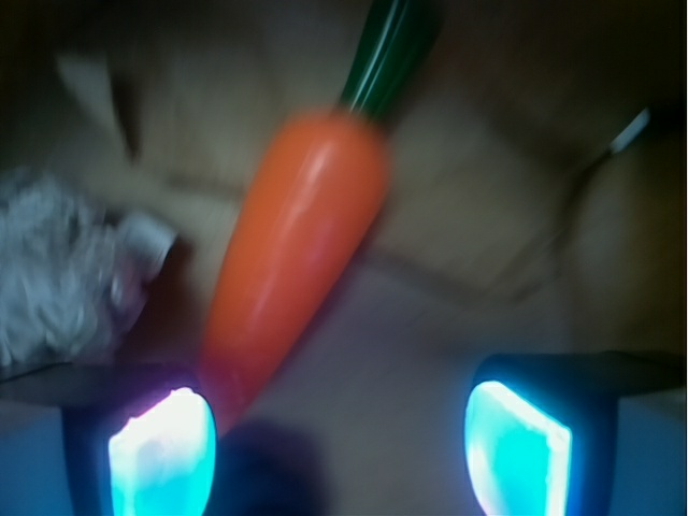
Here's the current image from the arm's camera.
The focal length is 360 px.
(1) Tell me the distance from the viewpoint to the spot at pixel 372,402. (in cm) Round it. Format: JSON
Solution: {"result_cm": 10}
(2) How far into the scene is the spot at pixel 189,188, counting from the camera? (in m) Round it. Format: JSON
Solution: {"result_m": 0.10}
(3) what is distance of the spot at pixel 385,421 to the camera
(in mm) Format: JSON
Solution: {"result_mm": 105}
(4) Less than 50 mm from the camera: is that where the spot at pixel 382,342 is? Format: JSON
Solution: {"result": false}
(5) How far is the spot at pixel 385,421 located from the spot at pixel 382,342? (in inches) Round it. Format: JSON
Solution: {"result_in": 1}
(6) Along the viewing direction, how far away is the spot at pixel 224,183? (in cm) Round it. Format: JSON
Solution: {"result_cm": 10}
